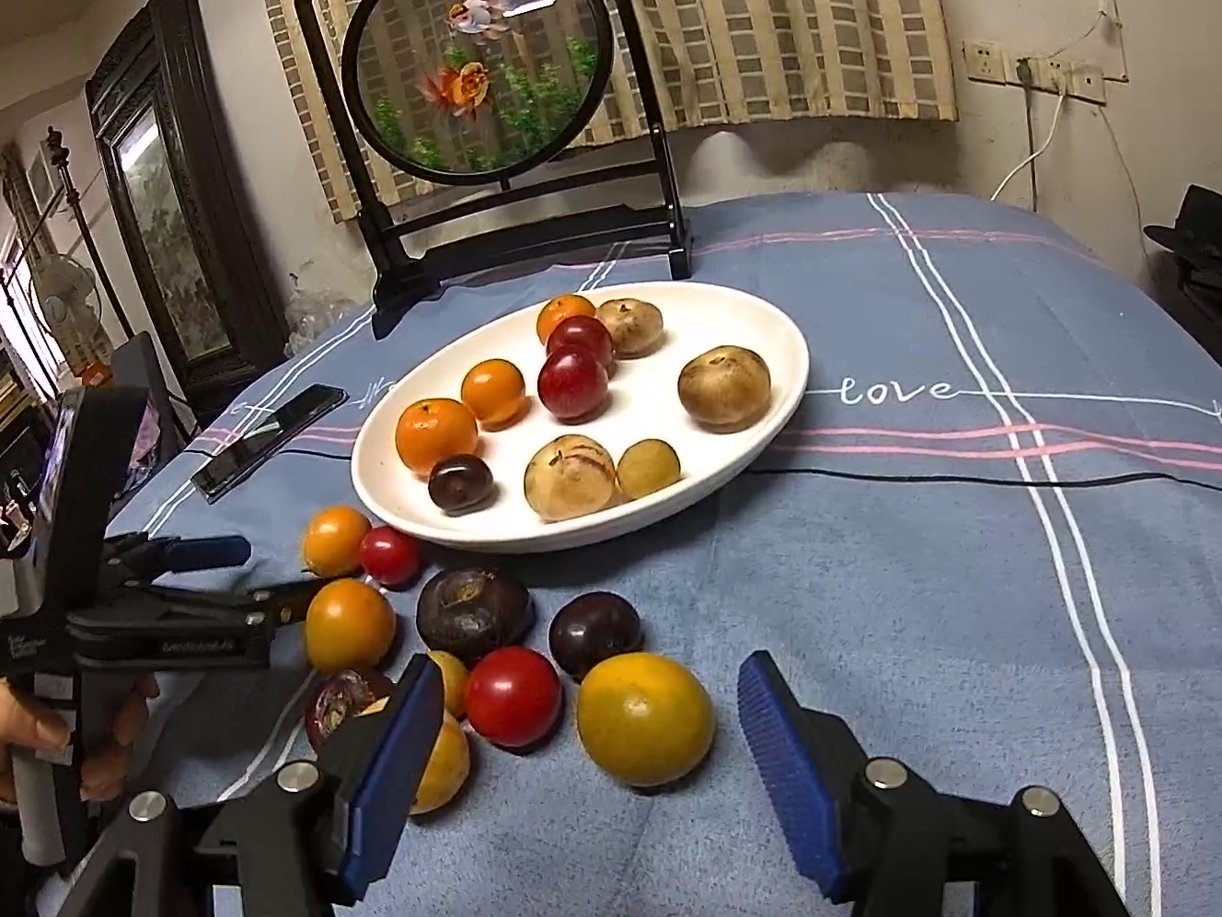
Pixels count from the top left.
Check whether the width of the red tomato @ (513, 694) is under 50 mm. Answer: yes
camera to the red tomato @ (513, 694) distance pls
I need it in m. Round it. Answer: approximately 0.17 m
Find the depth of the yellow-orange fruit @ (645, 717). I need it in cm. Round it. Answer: approximately 14 cm
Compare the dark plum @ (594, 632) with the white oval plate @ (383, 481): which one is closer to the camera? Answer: the dark plum
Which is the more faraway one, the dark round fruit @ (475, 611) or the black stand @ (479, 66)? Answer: the black stand
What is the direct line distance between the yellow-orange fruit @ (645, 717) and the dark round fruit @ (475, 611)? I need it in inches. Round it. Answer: approximately 3 in
